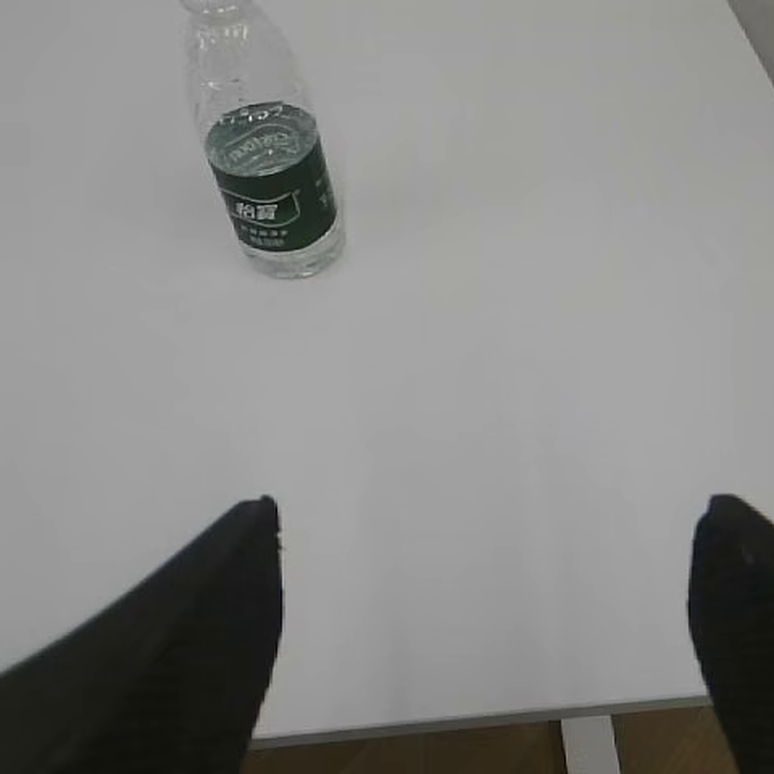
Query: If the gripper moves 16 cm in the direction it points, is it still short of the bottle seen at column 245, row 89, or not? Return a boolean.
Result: true
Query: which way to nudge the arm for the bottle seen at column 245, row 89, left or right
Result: Looks like left.
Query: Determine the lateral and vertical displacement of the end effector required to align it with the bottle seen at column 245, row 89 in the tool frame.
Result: It's 10.5 cm left and 3.3 cm up in the gripper's frame.
